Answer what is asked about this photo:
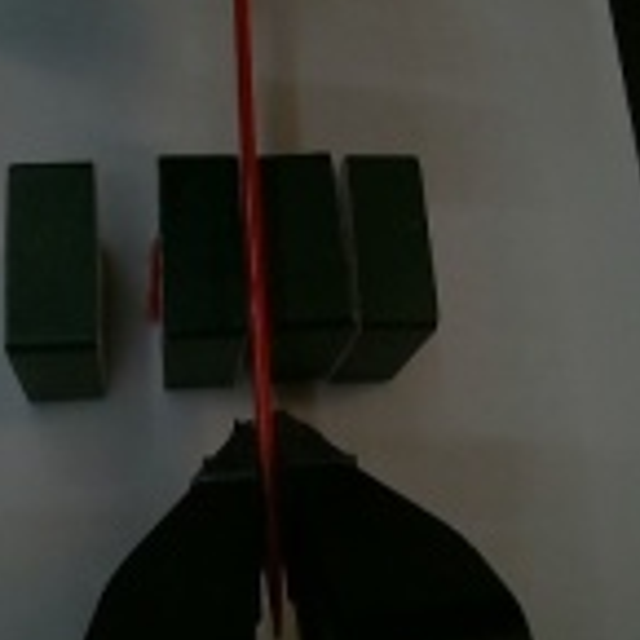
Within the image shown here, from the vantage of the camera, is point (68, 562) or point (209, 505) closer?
point (209, 505)

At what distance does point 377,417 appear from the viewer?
18.5 cm

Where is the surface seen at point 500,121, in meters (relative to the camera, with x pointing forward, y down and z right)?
(0.221, -0.047, 0.056)

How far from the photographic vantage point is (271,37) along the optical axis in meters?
0.214

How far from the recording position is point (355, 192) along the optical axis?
0.161 m

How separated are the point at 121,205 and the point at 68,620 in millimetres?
84

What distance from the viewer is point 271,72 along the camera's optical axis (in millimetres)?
210

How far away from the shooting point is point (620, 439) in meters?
0.197

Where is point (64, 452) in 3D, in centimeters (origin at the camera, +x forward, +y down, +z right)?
(16.5, 2.5, -6.4)

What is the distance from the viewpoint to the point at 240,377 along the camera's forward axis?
0.179m

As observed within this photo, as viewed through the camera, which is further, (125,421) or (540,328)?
(540,328)

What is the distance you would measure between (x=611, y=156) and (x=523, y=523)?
0.098m

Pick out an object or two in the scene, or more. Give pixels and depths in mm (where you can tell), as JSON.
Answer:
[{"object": "main roll", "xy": [293, 267], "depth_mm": 154}, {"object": "knife", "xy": [244, 46]}]

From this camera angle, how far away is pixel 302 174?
16.1cm

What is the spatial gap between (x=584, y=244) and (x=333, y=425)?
91 millimetres

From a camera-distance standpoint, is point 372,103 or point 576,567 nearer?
point 576,567

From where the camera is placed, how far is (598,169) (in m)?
0.224

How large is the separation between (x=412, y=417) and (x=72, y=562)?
92 millimetres
